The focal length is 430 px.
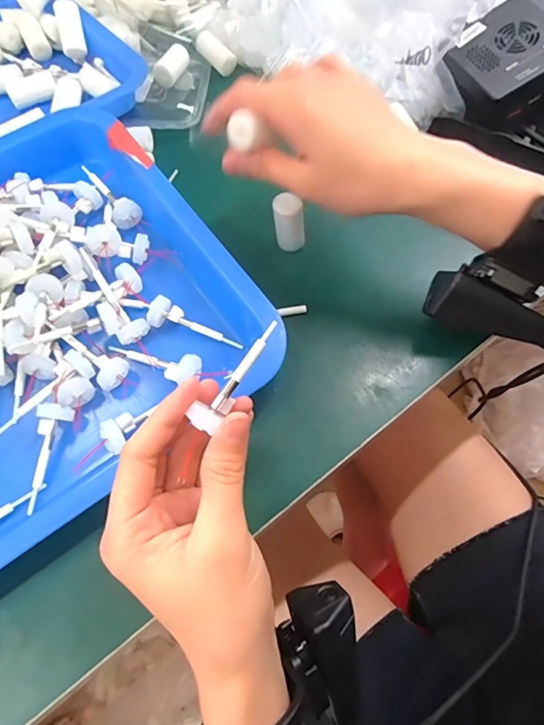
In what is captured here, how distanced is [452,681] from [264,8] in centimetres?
61.1

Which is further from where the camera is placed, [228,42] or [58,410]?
[228,42]

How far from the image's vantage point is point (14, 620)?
0.23 metres

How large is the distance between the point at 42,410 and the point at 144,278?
107 mm

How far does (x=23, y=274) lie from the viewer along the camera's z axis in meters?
0.27

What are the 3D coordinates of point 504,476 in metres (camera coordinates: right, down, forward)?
(0.233, 0.115, 0.430)

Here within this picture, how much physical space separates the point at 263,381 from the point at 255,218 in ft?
0.47

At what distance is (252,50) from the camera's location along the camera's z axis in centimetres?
40.7

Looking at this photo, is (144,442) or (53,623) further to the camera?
(53,623)

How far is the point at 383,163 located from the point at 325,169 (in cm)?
3.1

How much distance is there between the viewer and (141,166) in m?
0.30

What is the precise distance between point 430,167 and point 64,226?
231 mm

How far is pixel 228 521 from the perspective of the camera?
178 millimetres

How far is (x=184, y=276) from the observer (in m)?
0.29

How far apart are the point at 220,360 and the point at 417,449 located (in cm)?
28.6

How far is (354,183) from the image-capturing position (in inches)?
9.06

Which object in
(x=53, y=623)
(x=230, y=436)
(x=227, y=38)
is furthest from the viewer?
(x=227, y=38)

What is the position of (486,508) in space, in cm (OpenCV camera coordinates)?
(20.1, 13.7, 40.2)

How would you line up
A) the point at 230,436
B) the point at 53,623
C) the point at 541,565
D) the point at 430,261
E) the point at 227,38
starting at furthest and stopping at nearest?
the point at 227,38
the point at 541,565
the point at 430,261
the point at 53,623
the point at 230,436

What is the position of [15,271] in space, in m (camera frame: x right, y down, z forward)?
(-0.157, -0.056, 0.262)

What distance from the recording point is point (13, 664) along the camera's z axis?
21.7 centimetres

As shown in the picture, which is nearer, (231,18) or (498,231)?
(498,231)

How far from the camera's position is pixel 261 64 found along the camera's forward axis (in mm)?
407
